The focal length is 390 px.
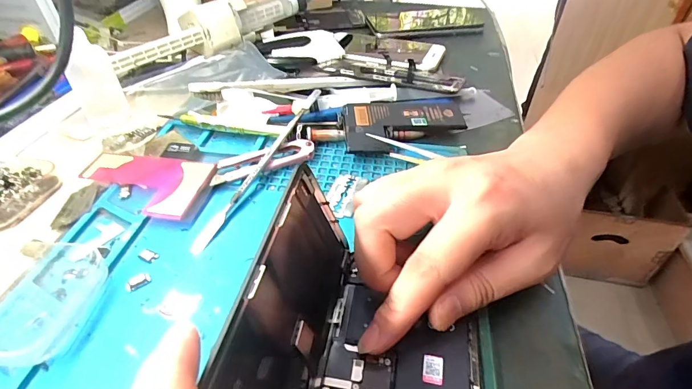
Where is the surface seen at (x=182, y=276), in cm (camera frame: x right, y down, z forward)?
(-9.2, 4.6, 21.8)

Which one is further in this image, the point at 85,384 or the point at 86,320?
the point at 86,320

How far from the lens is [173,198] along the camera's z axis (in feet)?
0.836

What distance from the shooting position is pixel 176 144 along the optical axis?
0.965ft

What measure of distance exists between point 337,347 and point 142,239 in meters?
0.141

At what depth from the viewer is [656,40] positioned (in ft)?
1.045

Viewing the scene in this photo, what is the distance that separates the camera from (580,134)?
0.763 feet

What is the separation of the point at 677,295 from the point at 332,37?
114.1cm

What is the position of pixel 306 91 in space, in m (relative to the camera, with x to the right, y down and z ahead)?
(-0.035, -0.092, 0.348)

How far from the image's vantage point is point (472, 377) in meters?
0.171

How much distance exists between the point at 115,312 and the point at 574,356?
0.751 feet

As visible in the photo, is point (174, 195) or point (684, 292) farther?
point (684, 292)

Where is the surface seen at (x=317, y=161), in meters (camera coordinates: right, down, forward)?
(-0.021, -0.025, 0.295)

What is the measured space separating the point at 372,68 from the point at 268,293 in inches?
11.55

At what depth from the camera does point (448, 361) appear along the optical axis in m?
0.175

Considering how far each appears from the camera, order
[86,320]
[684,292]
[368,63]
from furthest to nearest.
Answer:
1. [684,292]
2. [368,63]
3. [86,320]

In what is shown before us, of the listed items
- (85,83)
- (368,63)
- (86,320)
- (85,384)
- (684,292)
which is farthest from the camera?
(684,292)

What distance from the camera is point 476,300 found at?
0.182m

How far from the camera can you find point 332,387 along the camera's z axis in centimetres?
16.8

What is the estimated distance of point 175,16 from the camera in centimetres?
46.0

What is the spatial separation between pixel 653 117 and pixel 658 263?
3.247ft

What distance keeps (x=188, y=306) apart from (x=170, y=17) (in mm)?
399

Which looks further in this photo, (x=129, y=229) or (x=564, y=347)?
(x=129, y=229)
